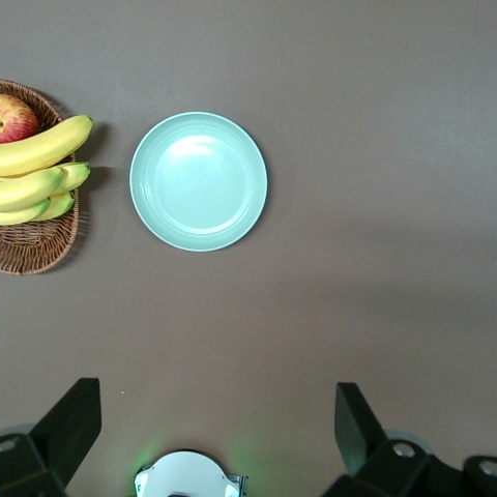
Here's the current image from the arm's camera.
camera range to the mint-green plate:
593 mm
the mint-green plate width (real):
198 mm
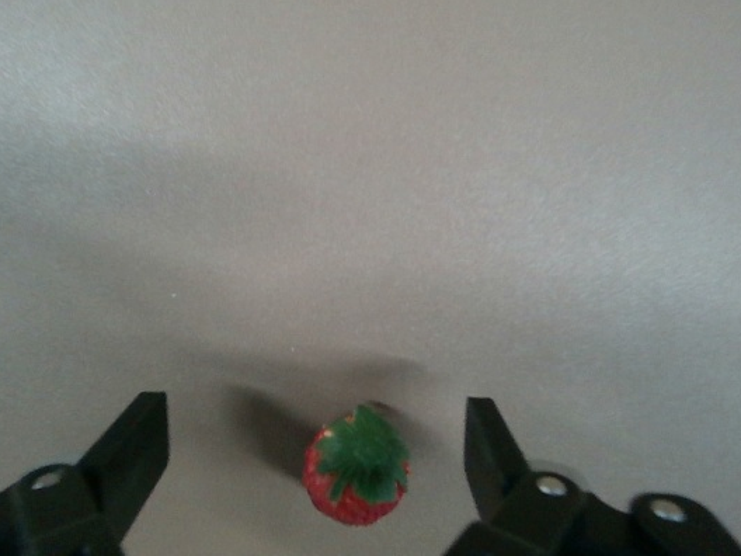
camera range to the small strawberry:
151 mm
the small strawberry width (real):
30 mm
